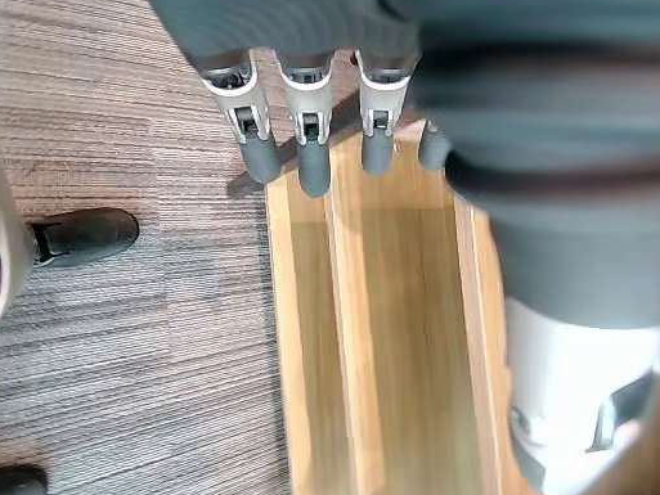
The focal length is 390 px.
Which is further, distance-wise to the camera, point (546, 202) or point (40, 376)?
point (40, 376)

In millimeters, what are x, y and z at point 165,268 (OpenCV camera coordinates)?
(-233, 29, 554)

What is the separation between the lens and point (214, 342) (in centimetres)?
58.5

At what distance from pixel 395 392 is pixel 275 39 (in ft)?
1.211

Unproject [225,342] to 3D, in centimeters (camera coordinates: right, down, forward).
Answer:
(-15.8, 14.5, 59.3)

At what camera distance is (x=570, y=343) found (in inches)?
3.00

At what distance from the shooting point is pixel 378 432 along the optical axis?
0.381 metres

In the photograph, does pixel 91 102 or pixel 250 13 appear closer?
pixel 250 13

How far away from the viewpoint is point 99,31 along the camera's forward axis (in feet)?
1.712

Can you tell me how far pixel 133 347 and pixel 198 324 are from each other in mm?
88

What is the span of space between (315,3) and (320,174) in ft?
0.304

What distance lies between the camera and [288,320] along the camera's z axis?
54.3 centimetres

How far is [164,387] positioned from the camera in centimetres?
54.8

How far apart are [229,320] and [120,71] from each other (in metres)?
0.384

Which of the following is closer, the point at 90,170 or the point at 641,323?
the point at 641,323

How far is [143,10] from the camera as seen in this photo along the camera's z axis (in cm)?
55.0

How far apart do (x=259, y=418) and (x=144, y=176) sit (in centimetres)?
40.3

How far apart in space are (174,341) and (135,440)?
5.30 inches

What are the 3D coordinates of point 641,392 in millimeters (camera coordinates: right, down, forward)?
(63, 29, 78)

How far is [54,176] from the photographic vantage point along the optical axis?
0.492 meters

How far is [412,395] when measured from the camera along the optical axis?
1.277 feet
